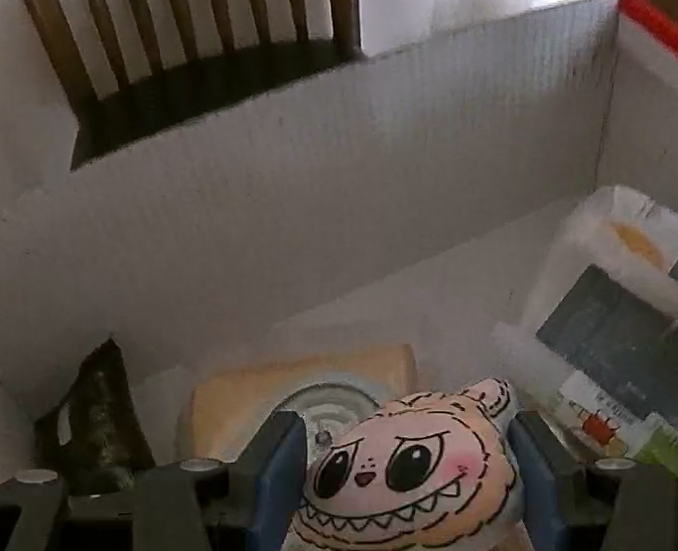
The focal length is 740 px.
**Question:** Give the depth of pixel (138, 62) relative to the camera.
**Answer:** Roughly 0.993m

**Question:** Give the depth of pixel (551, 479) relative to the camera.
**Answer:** Roughly 0.107m

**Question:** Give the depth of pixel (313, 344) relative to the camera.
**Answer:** Roughly 0.299m

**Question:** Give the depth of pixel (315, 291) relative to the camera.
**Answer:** Roughly 0.303m

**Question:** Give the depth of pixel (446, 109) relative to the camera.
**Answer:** Roughly 0.263m

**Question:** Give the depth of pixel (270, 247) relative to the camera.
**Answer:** Roughly 0.274m

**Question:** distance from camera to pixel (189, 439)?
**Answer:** Roughly 0.256m

